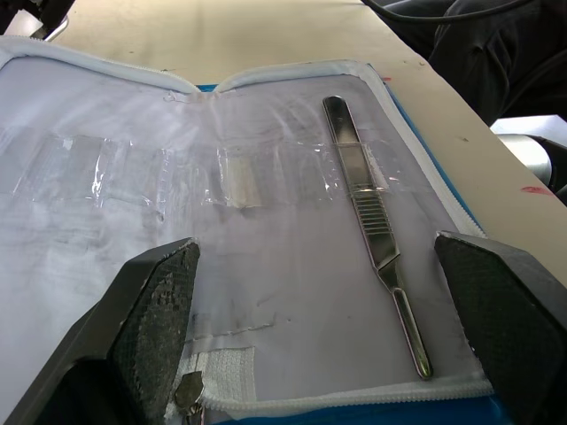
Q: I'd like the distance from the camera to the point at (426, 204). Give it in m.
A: about 0.113 metres
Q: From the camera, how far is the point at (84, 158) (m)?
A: about 0.131 metres
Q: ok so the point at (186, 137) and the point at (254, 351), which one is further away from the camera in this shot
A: the point at (186, 137)
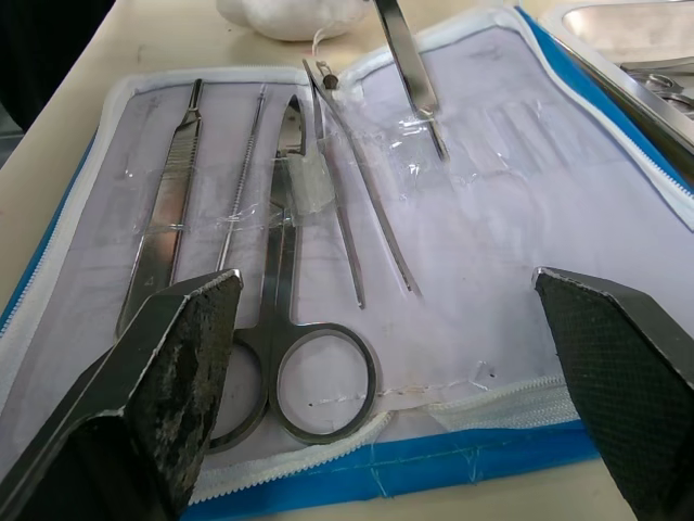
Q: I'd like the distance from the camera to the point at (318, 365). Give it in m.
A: about 0.095 metres
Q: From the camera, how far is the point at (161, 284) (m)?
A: about 0.105 metres
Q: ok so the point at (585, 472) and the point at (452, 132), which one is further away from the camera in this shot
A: the point at (452, 132)
